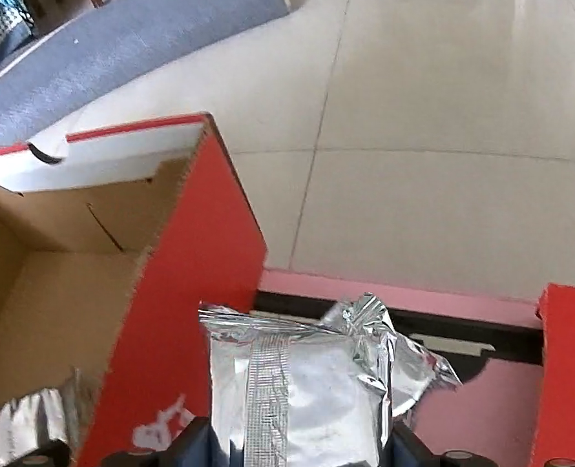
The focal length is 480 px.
The actual distance between the surface at (x=344, y=4) and the surface at (x=371, y=95) is close to 0.432 m.
Looking through the camera, the surface at (x=255, y=352) is about 0.138 m away.
The distance from the camera to the surface at (x=371, y=95) minus the distance to the surface at (x=179, y=381) comes out to 0.645 m.
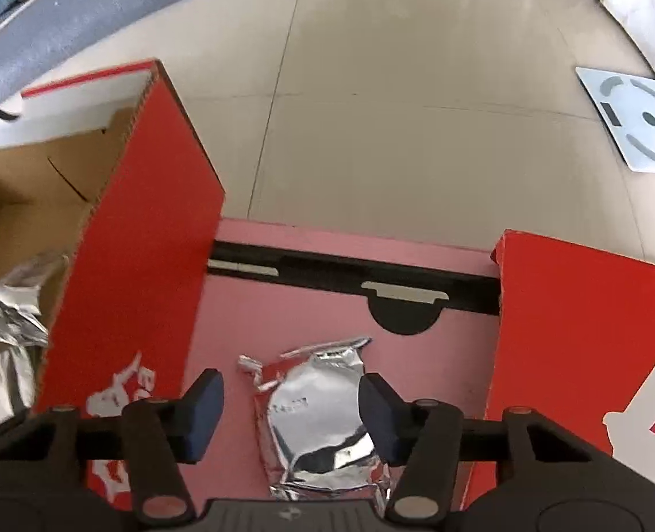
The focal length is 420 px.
The actual distance between the surface at (x=2, y=404) and the surface at (x=625, y=318) is close to 0.359 m.
Looking through the camera, the surface at (x=407, y=385) is about 0.223 m away.
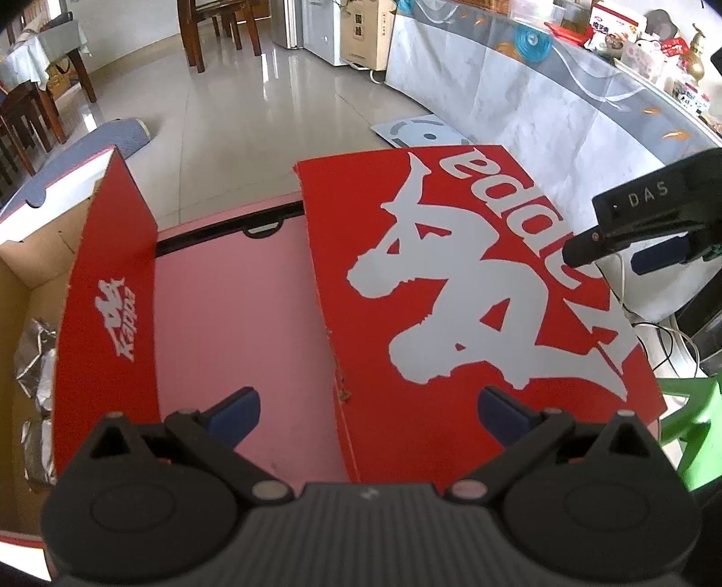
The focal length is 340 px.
The actual distance between the surface at (x=494, y=223) and the surface at (x=586, y=371) is close to 0.145 m.
Looking through the camera, the surface at (x=398, y=79) is about 1.046 m away.
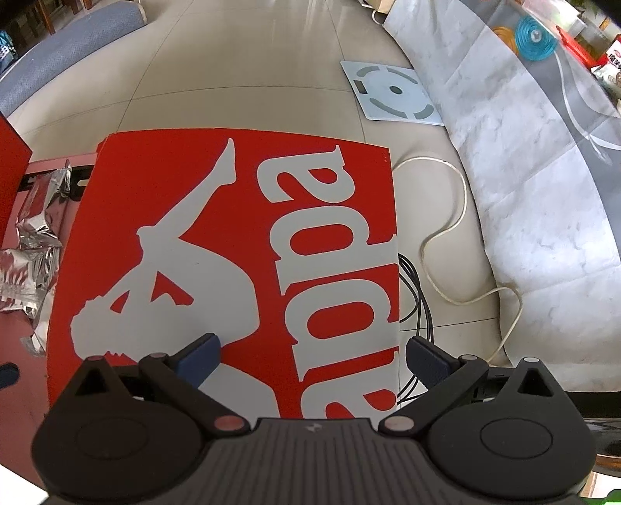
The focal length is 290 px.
The actual distance between the surface at (x=272, y=35) and the surface at (x=216, y=361) is close to 0.992 m.
Looking through the camera, the surface at (x=135, y=134) is about 0.186 m away.
